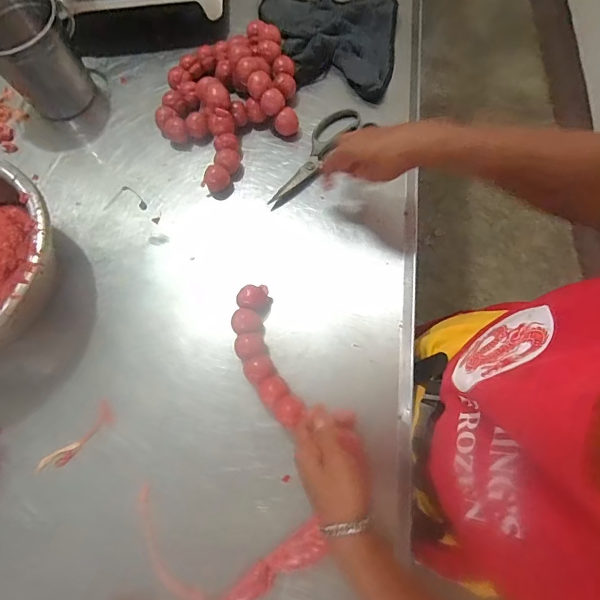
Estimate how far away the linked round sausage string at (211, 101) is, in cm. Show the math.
Edge pixels: (160, 132), (280, 35)
Real size ≈ 24.0 cm
Size in pixels = √((280 - 160)² + (132 - 35)²) = 154 px
Focal length ≈ 400 px
Depth = focal length · real size / size in pixels = 400 · 24.0 / 154 = 62.3 cm
